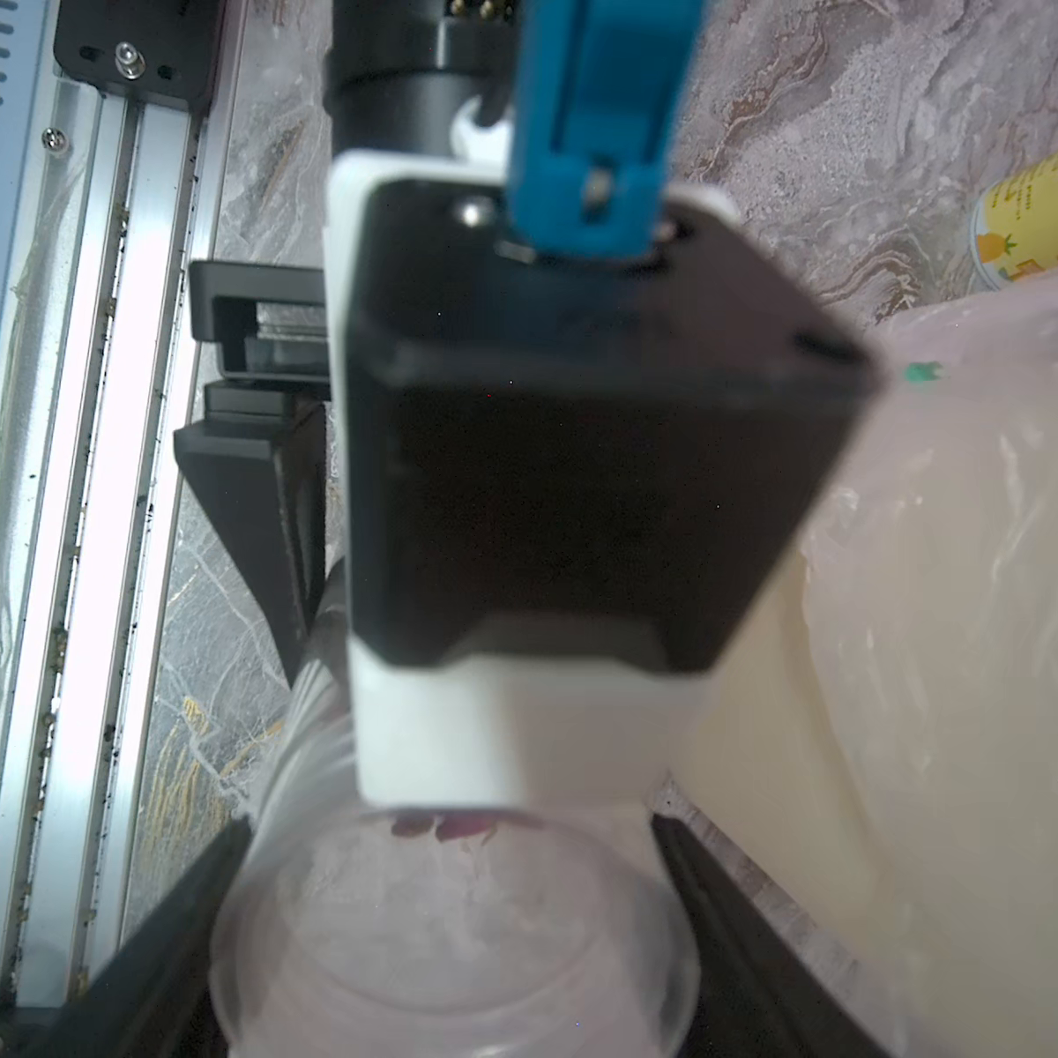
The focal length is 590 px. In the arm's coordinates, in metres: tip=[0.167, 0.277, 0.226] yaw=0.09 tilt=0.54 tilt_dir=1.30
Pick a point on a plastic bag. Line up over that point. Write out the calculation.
Plastic bag: at (1046, 541)
Where the gripper would land: (360, 640)
Gap right in the image ≈ 0.127 m
Gap up in the image ≈ 0.049 m
Image right, in the arm's axes = (cos(yaw), sin(yaw)) = (cos(0.09), sin(0.09)) = (0.996, 0.090)
Image up, in the arm's axes = (-sin(yaw), cos(yaw)) = (-0.090, 0.996)
Move = gap right * image right + gap up * image up = 0.127 * (0.996, 0.090) + 0.049 * (-0.090, 0.996) = (0.122, 0.060) m
Goal = tip + move = (0.167, 0.277) + (0.122, 0.060) = (0.289, 0.337) m
Length of the move = sqrt(0.122^2 + 0.060^2) = 0.136 m
Lined up before the move (within 0.02 m)? 0.136 >= 0.02, so no
